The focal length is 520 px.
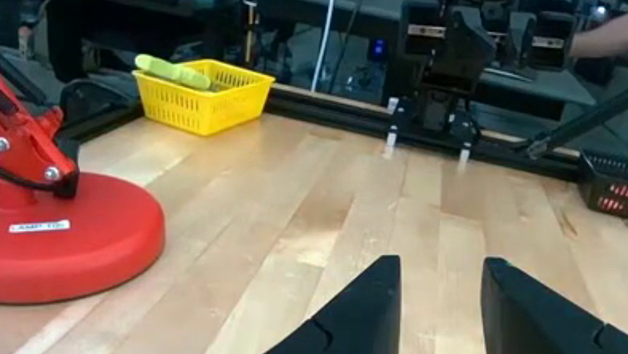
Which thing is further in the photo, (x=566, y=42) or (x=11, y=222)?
(x=566, y=42)

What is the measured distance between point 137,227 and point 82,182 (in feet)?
0.273

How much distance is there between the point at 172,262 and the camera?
405 millimetres

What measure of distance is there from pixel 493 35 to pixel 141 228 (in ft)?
1.322

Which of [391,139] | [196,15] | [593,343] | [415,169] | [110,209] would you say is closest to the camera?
[593,343]

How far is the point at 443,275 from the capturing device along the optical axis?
433 mm

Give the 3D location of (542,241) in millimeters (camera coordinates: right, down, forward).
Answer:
(242, 69, 517)

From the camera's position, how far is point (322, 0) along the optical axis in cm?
108.5

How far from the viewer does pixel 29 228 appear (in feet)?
1.219

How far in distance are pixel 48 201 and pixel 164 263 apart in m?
0.094

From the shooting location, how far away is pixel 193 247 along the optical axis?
1.399 feet

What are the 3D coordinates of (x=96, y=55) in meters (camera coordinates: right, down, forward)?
(-1.118, -0.635, 2.894)

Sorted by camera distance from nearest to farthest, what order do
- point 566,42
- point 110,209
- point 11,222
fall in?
1. point 11,222
2. point 110,209
3. point 566,42

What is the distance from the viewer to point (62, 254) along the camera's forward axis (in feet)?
1.156

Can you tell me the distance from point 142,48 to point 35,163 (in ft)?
7.759

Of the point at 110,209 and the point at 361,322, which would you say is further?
the point at 110,209

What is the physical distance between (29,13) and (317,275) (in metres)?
3.904

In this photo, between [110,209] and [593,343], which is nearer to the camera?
[593,343]

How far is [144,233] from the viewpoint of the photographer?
1.276ft

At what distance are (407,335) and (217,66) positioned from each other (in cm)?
53.7

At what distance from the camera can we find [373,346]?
0.066 meters

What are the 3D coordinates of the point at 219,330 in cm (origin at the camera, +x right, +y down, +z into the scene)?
(-5.9, 9.9, 34.1)

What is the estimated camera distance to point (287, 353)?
0.215ft
